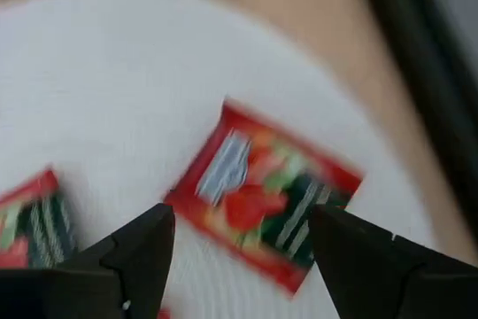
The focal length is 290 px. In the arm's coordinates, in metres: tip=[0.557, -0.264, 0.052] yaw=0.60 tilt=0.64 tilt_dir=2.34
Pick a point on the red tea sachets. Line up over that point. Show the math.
Red tea sachets: pixel (261, 206)
Spot straight below the gripper: (243, 216)
Offset right in the image ≈ 0.009 m
Offset up in the image ≈ 0.005 m
Image right, in the arm's axes = (cos(yaw), sin(yaw)) = (cos(0.60), sin(0.60)) = (0.825, 0.565)
Image up, in the arm's axes = (-sin(yaw), cos(yaw)) = (-0.565, 0.825)
Move = offset right × image right + offset up × image up = 0.009 × (0.825, 0.565) + 0.005 × (-0.565, 0.825) = (0.005, 0.009) m
Goal = tip + move = (0.557, -0.264) + (0.005, 0.009) = (0.562, -0.255) m
Length of the move = √(0.005² + 0.009²) = 0.010 m
Lined up to begin with (within 0.02 m)? 0.010 < 0.02, so yes
